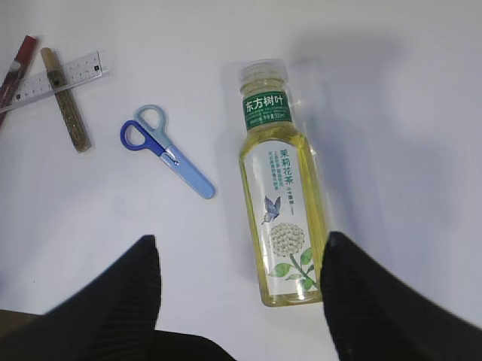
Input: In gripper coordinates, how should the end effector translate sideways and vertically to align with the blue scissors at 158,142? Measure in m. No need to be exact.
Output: 0.08 meters to the left, 0.06 meters down
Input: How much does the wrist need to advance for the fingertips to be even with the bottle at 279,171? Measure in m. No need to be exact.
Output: 0.16 meters
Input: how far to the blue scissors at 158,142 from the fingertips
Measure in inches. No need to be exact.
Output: 11 inches
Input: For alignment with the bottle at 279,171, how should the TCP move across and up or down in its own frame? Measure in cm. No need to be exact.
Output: 3 centimeters to the right, 5 centimeters down
